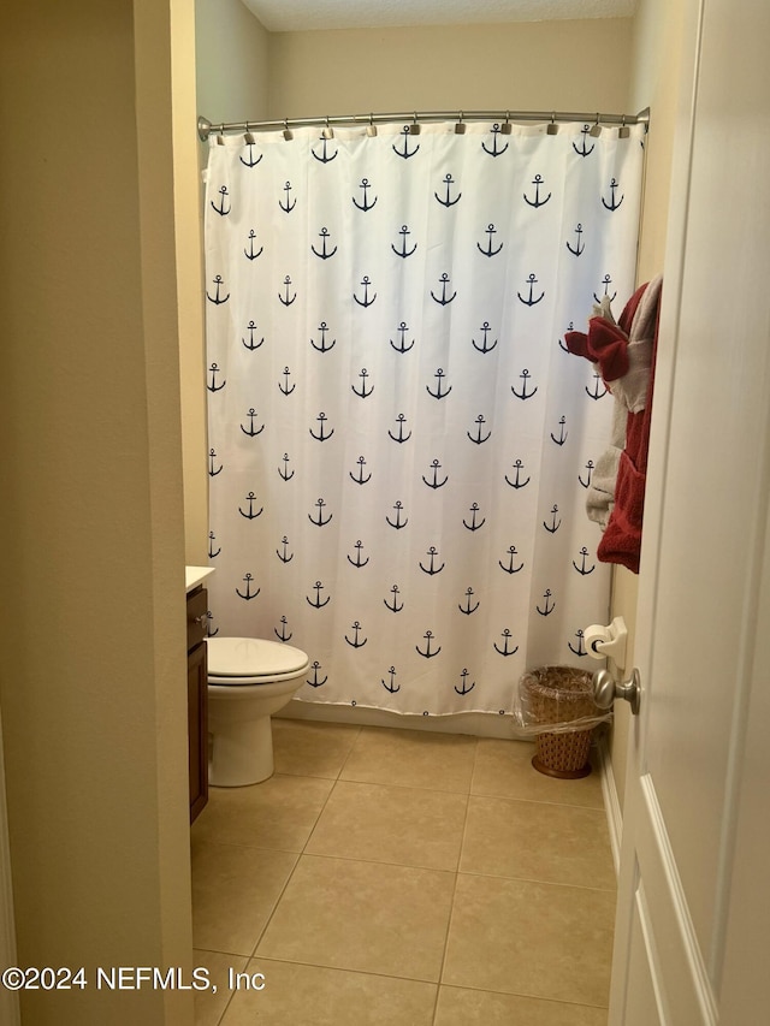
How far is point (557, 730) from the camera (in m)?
2.87
